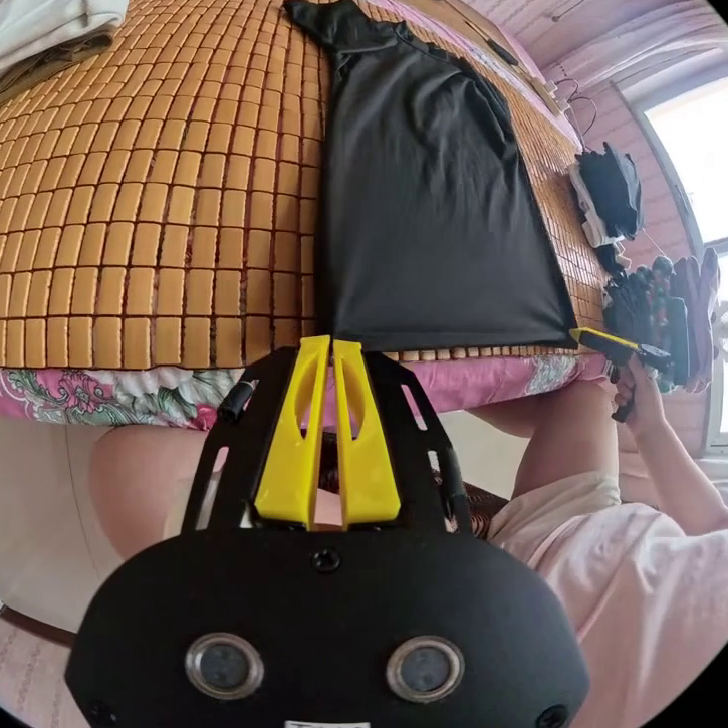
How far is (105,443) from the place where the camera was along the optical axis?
0.189 metres

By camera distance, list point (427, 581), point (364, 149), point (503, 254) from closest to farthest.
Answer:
1. point (427, 581)
2. point (364, 149)
3. point (503, 254)

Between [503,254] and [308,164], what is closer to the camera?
[308,164]

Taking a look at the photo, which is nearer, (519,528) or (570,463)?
(519,528)

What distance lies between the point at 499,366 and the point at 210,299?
39.1cm

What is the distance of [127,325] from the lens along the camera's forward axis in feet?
0.605

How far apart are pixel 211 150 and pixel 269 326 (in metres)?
0.205

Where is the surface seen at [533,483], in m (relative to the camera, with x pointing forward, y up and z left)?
(0.444, -0.221, -0.311)

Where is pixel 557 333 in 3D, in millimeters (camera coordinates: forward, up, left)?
(457, 48, -362)

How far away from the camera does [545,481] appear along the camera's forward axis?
0.430m

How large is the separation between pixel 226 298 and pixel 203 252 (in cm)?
5.1

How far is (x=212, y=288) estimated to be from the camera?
22.3cm

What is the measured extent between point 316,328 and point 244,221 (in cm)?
13.0

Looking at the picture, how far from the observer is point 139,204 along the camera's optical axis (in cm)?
18.4

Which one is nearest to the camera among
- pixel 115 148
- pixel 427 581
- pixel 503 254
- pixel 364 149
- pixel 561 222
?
pixel 427 581

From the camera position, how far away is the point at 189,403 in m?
0.225

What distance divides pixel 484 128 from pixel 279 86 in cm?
40.8

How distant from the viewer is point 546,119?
72.1 centimetres

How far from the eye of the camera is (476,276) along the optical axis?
365 mm

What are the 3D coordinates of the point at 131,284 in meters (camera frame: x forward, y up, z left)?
(0.185, 0.065, 0.201)

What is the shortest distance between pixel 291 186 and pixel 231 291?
13.6 centimetres

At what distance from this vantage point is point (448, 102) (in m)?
0.376

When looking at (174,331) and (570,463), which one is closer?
(174,331)
